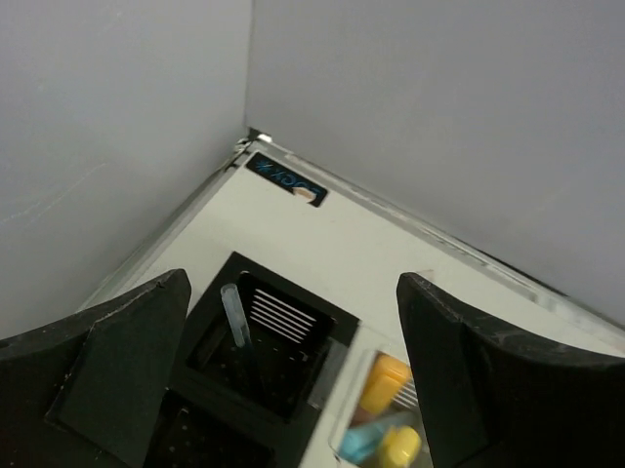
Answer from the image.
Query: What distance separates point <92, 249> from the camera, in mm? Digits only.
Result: 374
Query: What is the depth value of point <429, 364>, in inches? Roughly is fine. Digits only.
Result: 4
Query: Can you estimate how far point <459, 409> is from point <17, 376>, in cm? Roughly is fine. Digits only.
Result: 9
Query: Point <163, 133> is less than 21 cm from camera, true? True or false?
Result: false
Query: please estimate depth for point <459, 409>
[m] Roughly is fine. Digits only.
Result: 0.09
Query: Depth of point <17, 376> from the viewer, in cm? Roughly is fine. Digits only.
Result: 6
